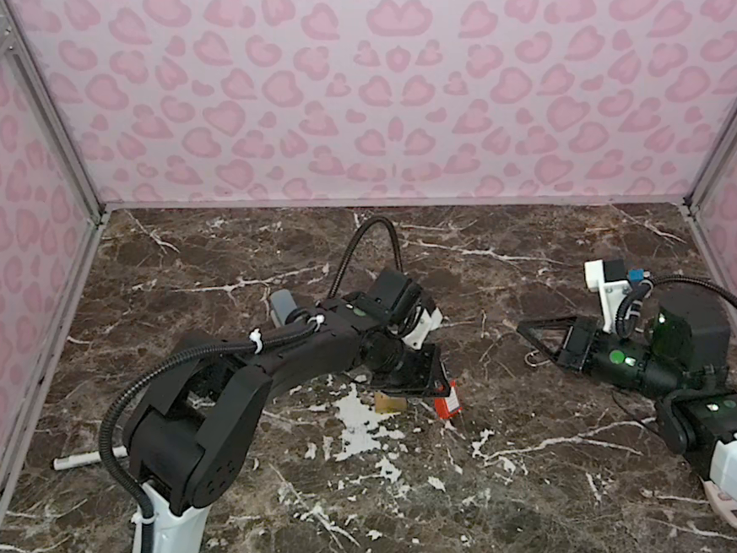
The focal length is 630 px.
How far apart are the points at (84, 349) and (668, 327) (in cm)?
85.9
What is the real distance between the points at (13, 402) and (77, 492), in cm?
23.0
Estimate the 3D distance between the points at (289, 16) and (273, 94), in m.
0.147
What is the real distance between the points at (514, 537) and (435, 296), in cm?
40.0
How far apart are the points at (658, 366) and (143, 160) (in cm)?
94.2
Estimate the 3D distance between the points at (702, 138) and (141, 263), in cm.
105.0
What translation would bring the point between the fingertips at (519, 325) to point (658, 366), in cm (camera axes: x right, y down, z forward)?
11.7, 3.1, -11.8
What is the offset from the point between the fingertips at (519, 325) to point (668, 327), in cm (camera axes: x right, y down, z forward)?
11.1, -1.5, -15.3
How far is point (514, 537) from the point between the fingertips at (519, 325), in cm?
29.1
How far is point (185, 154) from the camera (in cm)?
117.6
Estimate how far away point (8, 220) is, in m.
1.002
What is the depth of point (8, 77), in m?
0.990
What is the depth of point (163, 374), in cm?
48.3
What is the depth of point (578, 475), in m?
0.890
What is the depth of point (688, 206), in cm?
125.9
